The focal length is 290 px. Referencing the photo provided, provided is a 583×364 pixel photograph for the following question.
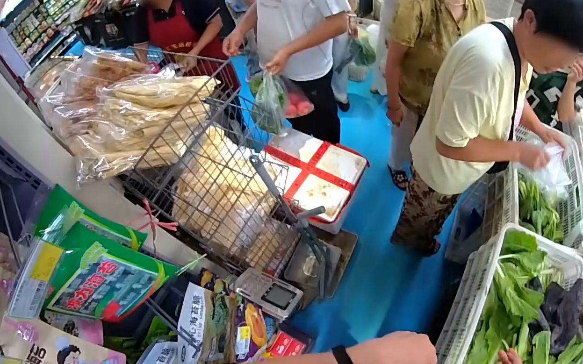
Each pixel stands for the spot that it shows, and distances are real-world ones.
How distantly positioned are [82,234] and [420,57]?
1227mm

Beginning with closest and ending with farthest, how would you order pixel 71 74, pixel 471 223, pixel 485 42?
pixel 485 42 → pixel 71 74 → pixel 471 223

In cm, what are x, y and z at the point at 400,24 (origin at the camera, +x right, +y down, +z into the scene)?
(40.0, -60.0, 90.8)

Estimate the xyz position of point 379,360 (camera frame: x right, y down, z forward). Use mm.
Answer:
(134, 280, 372)

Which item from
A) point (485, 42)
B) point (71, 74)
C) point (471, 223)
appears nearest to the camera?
point (485, 42)

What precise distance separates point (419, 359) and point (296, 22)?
1.20 meters

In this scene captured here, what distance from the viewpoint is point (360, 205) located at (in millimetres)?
1809

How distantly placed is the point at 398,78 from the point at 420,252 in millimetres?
1026

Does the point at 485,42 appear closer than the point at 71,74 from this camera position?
Yes

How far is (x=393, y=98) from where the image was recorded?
3.842ft

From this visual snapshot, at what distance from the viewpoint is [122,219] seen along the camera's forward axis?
68.3 cm

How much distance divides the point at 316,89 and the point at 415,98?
1.621 ft

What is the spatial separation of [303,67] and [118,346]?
1261 millimetres

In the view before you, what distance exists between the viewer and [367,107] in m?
2.35

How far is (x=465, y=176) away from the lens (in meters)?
0.89

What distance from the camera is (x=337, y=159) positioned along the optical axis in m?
1.53

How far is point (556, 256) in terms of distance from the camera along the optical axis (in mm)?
665

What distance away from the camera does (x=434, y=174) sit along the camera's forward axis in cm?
94.6

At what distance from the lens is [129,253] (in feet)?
0.95

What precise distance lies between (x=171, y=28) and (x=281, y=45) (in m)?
0.64

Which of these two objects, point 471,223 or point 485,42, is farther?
point 471,223

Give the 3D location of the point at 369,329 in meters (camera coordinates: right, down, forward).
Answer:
(0.450, 0.863, 1.477)
